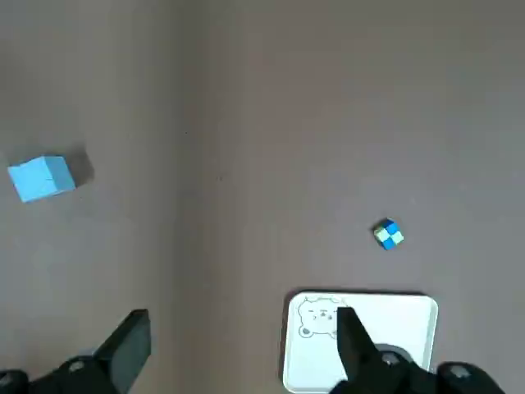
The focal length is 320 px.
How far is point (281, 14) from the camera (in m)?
0.545
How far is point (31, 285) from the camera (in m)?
0.590
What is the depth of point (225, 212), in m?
0.592
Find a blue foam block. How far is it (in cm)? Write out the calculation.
Position in the image: (42, 178)
Endpoints: (36, 158), (47, 196)
Apparent span = √((47 − 36)² + (196 − 158)²) = 40 px
True span ≈ 6.4 cm
Depth = focal length × true span / apparent span = 320 × 6.4 / 40 = 51.2 cm
